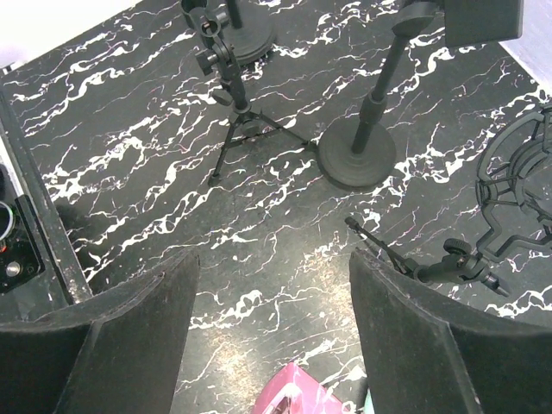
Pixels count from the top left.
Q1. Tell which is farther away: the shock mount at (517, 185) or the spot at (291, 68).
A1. spot at (291, 68)

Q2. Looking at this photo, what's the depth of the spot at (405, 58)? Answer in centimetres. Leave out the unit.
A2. 51.6

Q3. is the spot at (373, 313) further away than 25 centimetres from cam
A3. Nope.

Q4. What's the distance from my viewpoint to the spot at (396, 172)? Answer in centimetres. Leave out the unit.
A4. 47.3

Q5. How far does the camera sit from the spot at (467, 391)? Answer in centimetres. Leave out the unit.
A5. 6.0

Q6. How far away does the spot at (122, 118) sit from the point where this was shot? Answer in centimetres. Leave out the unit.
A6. 52.8

